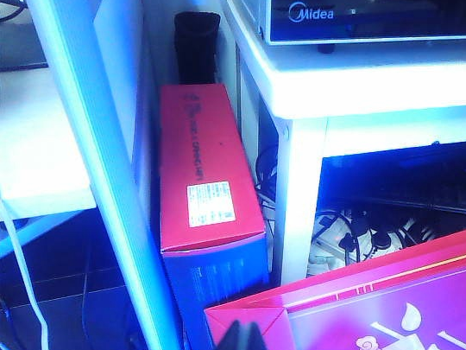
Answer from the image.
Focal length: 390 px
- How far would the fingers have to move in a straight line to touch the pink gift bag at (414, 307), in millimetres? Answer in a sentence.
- The gap from the gripper tips to the pink gift bag at (414, 307) is around 433 millimetres.
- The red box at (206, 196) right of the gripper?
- Nope
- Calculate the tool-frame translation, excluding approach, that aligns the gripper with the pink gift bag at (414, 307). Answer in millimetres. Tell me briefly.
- Move 165 millimetres right and 294 millimetres down.
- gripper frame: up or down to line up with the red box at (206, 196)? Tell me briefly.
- You'd move down.
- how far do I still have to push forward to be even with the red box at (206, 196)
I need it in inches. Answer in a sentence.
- Along the tool axis, the red box at (206, 196) sits beyond the tool tip by 12.4 inches.
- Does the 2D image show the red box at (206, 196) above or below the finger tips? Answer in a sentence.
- In the 2D image, the red box at (206, 196) is above the finger tips.
